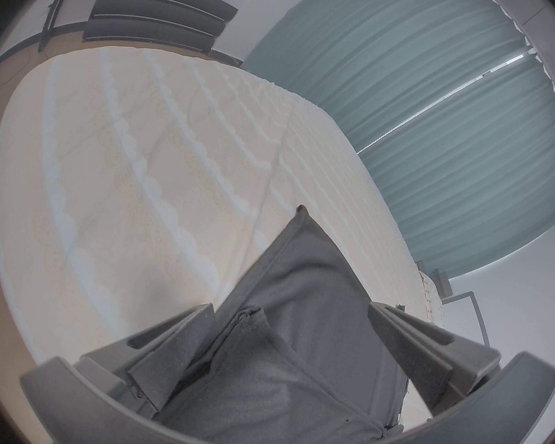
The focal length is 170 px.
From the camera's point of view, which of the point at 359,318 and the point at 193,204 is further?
the point at 359,318

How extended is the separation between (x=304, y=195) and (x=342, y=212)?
0.472 ft

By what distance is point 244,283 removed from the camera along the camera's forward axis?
148mm

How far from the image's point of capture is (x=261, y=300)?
0.151 m

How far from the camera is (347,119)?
1.342 metres

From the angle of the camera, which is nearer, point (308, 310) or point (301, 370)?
point (301, 370)

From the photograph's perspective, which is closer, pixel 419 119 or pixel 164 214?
pixel 164 214

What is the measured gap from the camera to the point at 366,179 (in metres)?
0.867

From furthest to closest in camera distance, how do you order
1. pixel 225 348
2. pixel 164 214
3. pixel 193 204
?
pixel 193 204 → pixel 164 214 → pixel 225 348

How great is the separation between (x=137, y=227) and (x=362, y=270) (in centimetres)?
39.0

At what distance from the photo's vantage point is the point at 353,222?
16.21 inches

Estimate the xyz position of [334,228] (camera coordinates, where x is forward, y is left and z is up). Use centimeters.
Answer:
(32.3, -11.3, -1.3)

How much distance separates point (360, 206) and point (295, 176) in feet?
1.079

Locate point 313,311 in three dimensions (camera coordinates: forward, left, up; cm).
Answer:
(18.9, -4.3, -11.1)

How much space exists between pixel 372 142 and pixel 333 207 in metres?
1.378

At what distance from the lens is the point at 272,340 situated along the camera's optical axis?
0.137 metres

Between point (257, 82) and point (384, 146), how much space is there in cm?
135.6

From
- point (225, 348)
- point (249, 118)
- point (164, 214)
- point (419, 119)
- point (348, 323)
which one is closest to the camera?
point (225, 348)

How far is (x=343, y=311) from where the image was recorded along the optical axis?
0.228 metres

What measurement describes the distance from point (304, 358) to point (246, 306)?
94 millimetres

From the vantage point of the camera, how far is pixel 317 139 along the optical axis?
51.2 cm

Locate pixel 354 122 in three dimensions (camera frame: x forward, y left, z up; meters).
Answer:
(1.321, -0.696, 0.920)

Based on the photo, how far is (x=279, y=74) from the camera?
59.35 inches
